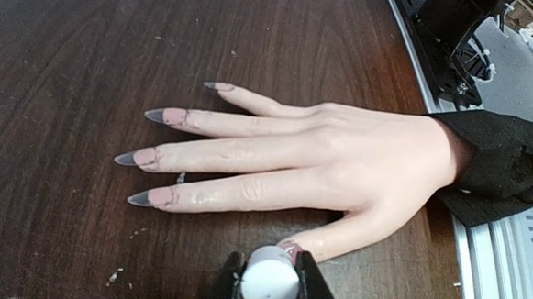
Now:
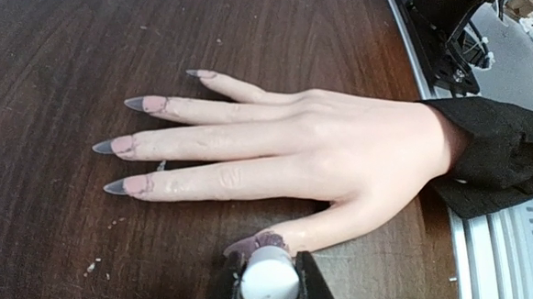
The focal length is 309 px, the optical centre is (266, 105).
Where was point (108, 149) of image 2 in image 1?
[130, 161]
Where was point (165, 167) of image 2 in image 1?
[185, 178]
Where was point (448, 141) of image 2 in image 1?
[454, 154]
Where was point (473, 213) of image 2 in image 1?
[476, 221]
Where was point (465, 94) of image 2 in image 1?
[468, 106]
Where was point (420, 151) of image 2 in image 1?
[428, 163]
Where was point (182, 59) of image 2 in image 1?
[197, 70]
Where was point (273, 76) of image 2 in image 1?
[287, 88]
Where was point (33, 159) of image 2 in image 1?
[51, 169]
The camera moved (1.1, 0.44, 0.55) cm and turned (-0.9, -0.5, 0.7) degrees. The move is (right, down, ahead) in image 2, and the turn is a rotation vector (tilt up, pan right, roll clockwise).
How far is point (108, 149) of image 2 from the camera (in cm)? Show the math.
Match in image 1: (130, 161)
Lens distortion: too large to triangulate
Depth ≈ 12.9 cm
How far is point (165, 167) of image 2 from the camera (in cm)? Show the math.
Match in image 1: (185, 178)
Lens distortion: too large to triangulate
Depth ≈ 15.0 cm
